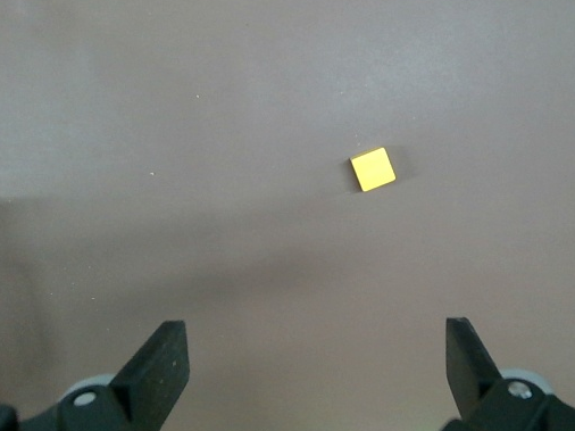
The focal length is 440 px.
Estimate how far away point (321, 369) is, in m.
0.702
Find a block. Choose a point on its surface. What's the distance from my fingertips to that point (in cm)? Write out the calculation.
Where the fingertips would meet: pixel (317, 326), depth ≈ 16.4 cm
Block: pixel (373, 170), depth ≈ 66.4 cm
Forward = object depth − fingertip depth = 66.4 − 16.4 = 50.0 cm
Right of the fingertips ≈ 5.2 cm
Down from the fingertips ≈ -5.5 cm
Total distance = √(forward² + right² + down²) = √(50.0² + 5.2² + (-5.5)²) = 50.6 cm
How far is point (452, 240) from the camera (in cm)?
68.8
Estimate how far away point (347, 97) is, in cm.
66.7
